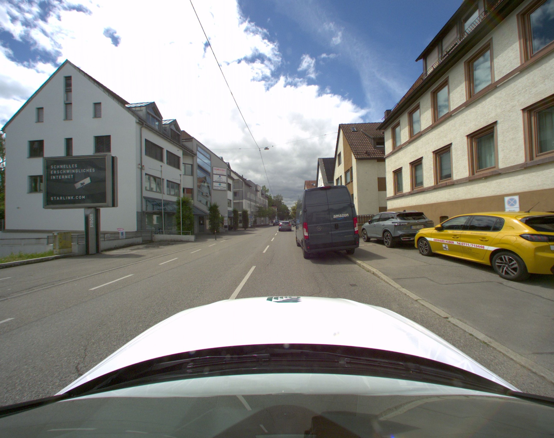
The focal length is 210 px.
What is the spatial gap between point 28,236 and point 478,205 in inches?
1269

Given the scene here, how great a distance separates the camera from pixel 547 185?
5.64m

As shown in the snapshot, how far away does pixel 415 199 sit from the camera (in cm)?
1129

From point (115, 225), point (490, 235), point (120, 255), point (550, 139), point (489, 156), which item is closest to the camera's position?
point (490, 235)

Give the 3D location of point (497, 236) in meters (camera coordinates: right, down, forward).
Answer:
(4.90, 0.41, 4.70)

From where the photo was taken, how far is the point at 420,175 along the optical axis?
1109 cm

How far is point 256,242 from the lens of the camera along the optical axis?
1566 cm

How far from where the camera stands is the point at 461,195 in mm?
8340

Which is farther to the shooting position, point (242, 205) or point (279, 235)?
point (242, 205)

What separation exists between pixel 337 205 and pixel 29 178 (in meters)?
28.1

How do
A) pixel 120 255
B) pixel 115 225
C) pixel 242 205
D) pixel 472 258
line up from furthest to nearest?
1. pixel 242 205
2. pixel 115 225
3. pixel 120 255
4. pixel 472 258

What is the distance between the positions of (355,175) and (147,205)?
20.0m

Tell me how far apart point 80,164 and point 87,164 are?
0.48m

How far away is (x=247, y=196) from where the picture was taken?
54.7 meters

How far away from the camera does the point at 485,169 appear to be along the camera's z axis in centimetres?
742

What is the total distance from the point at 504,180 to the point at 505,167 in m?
0.42

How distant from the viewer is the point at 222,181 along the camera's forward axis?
29.8 meters

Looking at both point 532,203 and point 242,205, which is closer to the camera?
point 532,203

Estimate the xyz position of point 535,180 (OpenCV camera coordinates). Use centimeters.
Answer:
(723, -105, 588)

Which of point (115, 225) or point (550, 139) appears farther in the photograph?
point (115, 225)

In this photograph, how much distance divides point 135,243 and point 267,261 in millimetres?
12637

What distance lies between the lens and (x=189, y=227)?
1923cm

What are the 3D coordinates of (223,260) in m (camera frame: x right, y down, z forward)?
(-2.36, 1.72, 8.45)
